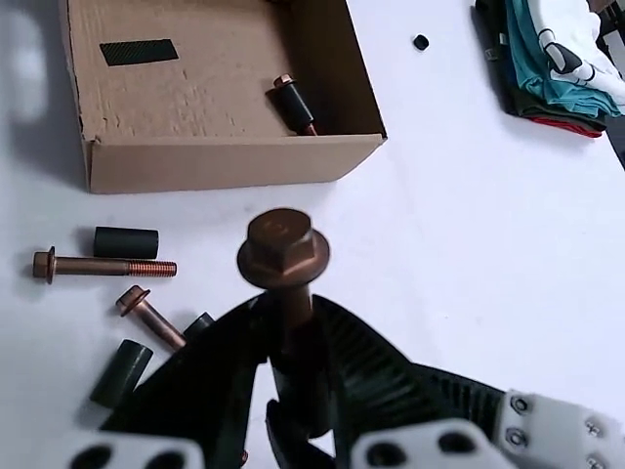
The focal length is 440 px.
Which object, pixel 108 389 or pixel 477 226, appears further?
pixel 477 226

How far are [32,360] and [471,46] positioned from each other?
1.743 feet

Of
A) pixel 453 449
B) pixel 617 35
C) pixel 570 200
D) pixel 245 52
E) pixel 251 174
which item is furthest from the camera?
pixel 617 35

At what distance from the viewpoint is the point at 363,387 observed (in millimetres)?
92

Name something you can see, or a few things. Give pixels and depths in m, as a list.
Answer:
- short bolt (152, 314): 0.252 m
- loose sleeve (126, 242): 0.254 m
- upright copper bolt (284, 252): 0.106 m
- long bolt (103, 266): 0.248 m

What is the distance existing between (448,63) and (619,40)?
9.572ft

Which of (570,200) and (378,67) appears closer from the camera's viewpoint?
(378,67)

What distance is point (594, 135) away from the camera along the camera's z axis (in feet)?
1.90

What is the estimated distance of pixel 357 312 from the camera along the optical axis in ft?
1.08

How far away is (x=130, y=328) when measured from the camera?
254 millimetres

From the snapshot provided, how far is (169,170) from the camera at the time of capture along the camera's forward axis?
0.852 ft

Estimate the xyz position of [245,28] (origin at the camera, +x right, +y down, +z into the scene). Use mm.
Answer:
(-56, -170, 367)

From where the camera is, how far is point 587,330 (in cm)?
44.1

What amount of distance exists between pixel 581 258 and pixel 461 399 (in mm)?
419

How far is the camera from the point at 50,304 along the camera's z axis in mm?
240

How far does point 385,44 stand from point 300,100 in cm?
16.0

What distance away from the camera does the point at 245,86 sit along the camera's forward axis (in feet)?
1.14

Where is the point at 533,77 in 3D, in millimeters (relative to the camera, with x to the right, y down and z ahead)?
(246, -174, 493)
